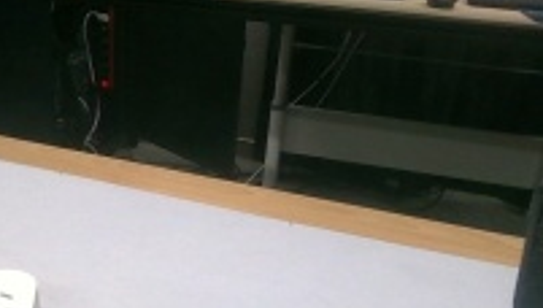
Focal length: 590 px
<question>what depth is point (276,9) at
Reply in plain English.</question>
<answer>Roughly 120 centimeters.</answer>
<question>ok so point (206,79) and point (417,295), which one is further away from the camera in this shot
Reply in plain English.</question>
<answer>It would be point (206,79).</answer>
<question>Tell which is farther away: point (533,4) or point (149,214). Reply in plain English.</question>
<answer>point (533,4)</answer>
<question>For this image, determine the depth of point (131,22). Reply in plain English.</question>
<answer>I'd estimate 223 centimeters.</answer>
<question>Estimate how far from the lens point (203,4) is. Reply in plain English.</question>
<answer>Roughly 121 centimeters from the viewpoint.</answer>
